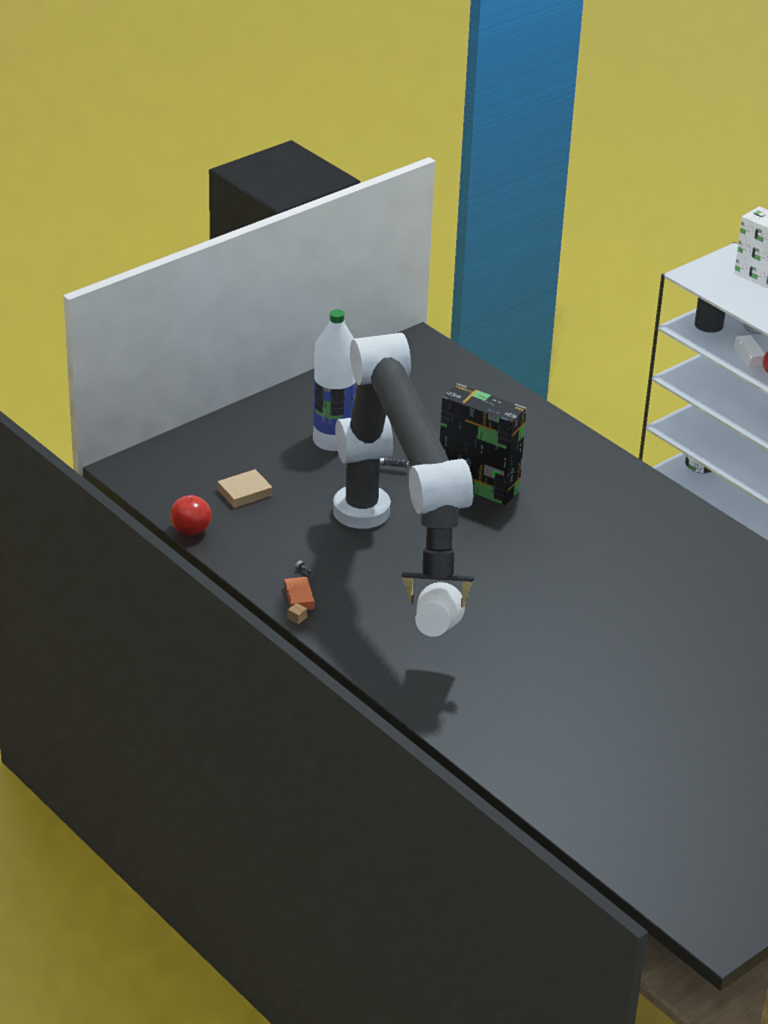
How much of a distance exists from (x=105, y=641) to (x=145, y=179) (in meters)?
3.090

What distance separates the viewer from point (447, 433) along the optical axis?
4621 mm

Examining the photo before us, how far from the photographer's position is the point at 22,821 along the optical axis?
4.847m

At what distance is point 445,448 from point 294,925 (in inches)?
41.02

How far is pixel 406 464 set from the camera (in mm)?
4705

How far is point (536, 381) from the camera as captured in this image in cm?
613.9

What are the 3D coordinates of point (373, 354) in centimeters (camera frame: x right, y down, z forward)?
(-2.0, -29.3, 423.7)

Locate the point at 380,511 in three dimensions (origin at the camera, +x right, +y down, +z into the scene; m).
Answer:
(-0.007, -0.001, 4.550)

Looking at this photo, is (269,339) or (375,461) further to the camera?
(269,339)

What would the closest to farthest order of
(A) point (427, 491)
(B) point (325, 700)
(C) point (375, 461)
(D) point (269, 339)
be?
(B) point (325, 700), (A) point (427, 491), (C) point (375, 461), (D) point (269, 339)

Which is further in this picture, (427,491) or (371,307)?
(371,307)

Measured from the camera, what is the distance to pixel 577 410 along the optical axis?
6.187 meters

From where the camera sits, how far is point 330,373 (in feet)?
15.291

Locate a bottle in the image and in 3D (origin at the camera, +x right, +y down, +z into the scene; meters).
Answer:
(332,381), at (-0.106, -0.268, 4.671)

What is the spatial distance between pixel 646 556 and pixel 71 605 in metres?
1.135

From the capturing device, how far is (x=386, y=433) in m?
4.459

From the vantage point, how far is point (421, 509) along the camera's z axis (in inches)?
160.17

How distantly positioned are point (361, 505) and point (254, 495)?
0.227 meters

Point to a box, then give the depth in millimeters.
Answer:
(299, 592), 4354 millimeters
